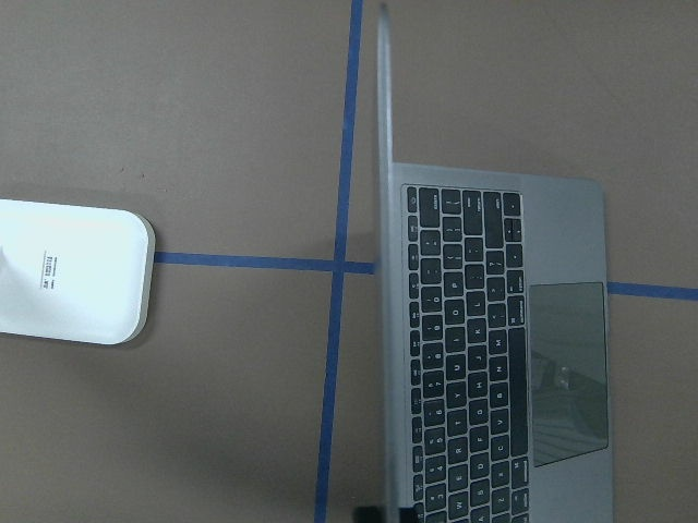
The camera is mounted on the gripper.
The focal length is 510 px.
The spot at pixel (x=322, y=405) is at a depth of 44 centimeters.
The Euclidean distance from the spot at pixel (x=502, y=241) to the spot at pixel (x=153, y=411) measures 33 centimeters.
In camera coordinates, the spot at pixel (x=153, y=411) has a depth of 45 centimeters.
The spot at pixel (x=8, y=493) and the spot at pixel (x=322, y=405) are 30 centimeters apart.
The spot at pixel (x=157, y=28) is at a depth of 47 centimeters.
